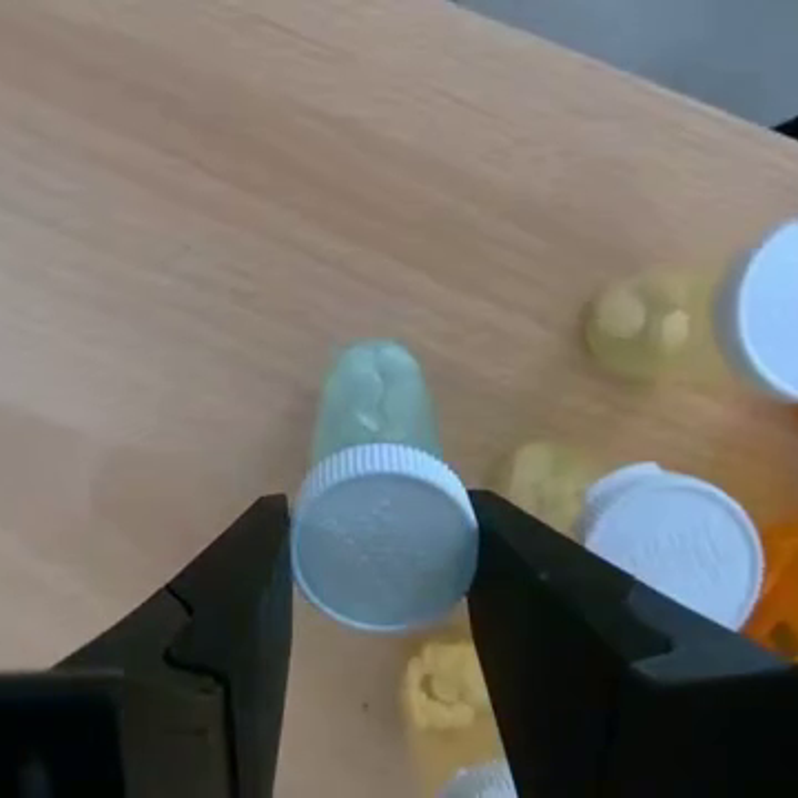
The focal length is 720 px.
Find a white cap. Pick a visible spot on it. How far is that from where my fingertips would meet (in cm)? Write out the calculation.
Where the fingertips would meet: pixel (385, 521), depth ~ 10.9 cm
White cap: pixel (382, 519), depth ~ 9.5 cm
Forward = object depth - fingertip depth = 9.5 - 10.9 = -1.4 cm
Right of the fingertips ~ -0.2 cm
Down from the fingertips ~ -0.2 cm
Total distance = sqrt(forward**2 + right**2 + down**2) = sqrt((-1.4)**2 + (-0.2)**2 + (-0.2)**2) = 1.4 cm
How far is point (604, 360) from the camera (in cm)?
15.7
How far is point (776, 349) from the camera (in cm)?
9.6
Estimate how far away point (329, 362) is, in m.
0.155
